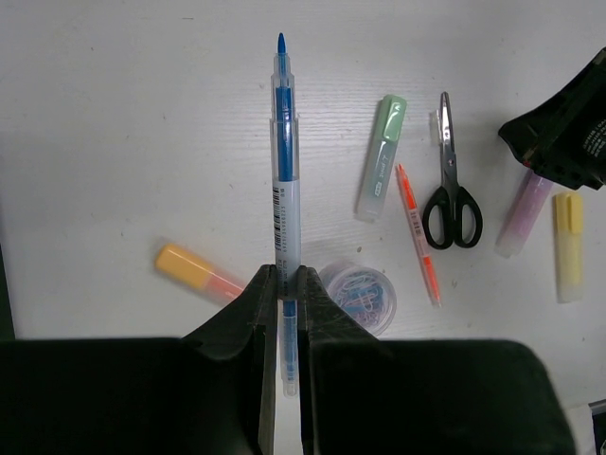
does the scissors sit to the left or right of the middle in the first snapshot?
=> right
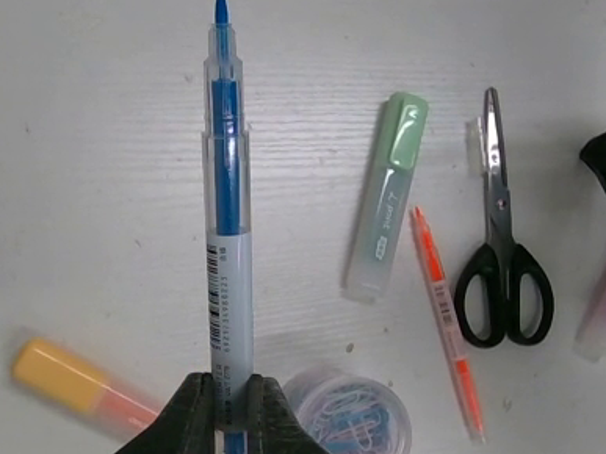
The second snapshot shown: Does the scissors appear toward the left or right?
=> right
